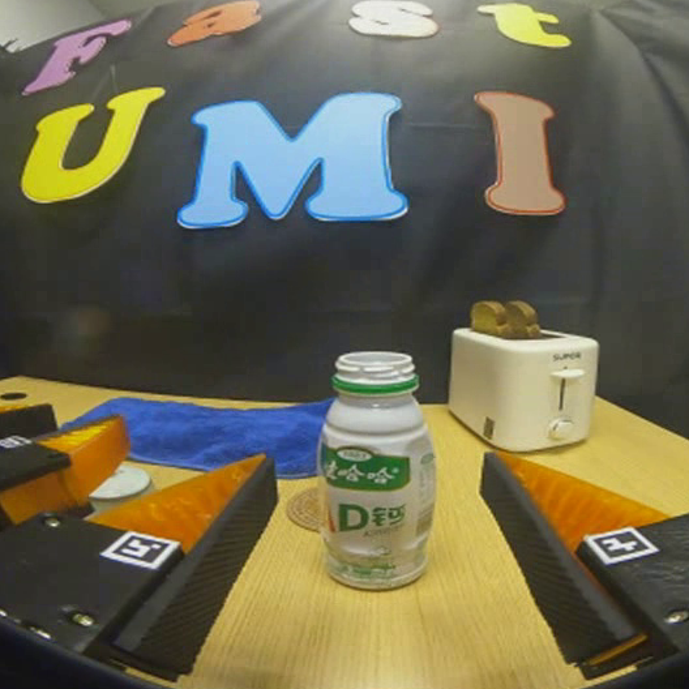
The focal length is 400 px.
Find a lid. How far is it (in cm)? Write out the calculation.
Pixel: (376, 371)
Endpoints: (337, 372), (414, 372)
Apparent size = 414 - 337 = 77 px
Actual size ≈ 3.7 cm
Depth = focal length · actual size / apparent size = 400 · 3.7 / 77 = 19.2 cm
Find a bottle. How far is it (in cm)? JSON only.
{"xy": [376, 459], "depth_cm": 17.9}
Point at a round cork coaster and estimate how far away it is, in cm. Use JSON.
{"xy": [306, 501], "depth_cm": 32.4}
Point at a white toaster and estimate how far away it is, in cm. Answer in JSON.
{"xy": [521, 381], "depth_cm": 40.6}
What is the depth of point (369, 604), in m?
0.185
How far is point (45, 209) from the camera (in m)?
0.592
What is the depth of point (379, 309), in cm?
61.7
